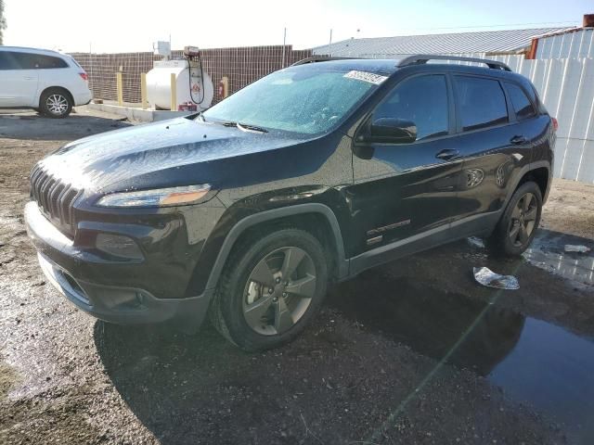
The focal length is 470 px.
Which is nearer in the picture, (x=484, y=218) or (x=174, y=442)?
(x=174, y=442)

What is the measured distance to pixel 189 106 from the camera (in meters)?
13.0

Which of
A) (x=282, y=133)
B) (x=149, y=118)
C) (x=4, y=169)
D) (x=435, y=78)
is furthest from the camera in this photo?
(x=149, y=118)

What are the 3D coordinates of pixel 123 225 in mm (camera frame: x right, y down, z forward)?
(-831, 16, 2250)

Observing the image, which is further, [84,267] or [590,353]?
[590,353]

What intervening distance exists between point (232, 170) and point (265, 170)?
0.20 meters

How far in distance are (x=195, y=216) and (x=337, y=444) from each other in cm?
129

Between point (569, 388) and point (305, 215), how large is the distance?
1.84 m

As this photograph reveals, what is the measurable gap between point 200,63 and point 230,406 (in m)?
12.3

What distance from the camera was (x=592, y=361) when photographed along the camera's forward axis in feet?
9.99

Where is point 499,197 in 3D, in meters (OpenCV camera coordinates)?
(1.82, -0.22, 4.21)

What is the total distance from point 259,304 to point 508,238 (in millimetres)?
2927

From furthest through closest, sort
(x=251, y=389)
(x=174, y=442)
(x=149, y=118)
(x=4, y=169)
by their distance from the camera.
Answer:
(x=149, y=118), (x=4, y=169), (x=251, y=389), (x=174, y=442)

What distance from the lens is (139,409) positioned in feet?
7.78

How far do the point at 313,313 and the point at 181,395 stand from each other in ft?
3.20

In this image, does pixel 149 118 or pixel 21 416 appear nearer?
pixel 21 416

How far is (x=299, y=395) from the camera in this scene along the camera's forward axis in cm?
254

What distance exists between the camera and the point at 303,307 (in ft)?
9.81

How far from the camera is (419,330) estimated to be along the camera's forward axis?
3.29m

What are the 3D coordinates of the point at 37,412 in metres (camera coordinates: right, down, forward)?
(-1.28, 0.94, 2.31)

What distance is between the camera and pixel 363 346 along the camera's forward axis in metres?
3.04

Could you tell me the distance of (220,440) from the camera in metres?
2.20

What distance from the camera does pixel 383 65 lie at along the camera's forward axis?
348 cm
